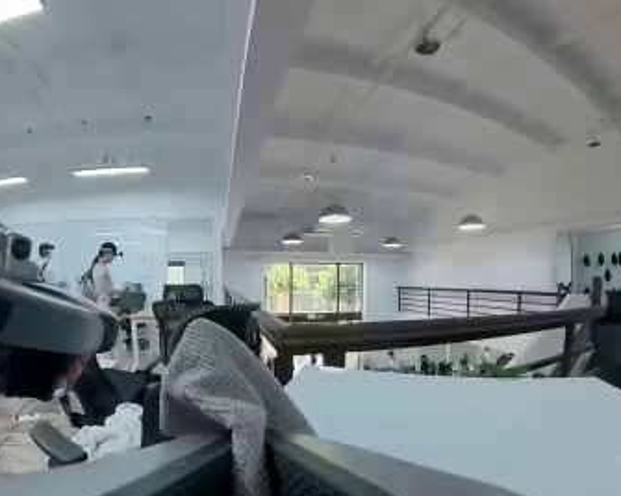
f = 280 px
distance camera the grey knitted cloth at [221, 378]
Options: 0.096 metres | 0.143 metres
0.096 metres
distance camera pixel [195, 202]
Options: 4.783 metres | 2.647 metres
4.783 metres
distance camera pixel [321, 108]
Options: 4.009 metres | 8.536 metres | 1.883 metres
4.009 metres
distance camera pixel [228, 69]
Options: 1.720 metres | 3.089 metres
3.089 metres
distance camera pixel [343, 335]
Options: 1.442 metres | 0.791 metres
0.791 metres
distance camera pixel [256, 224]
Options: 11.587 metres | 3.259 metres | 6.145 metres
6.145 metres
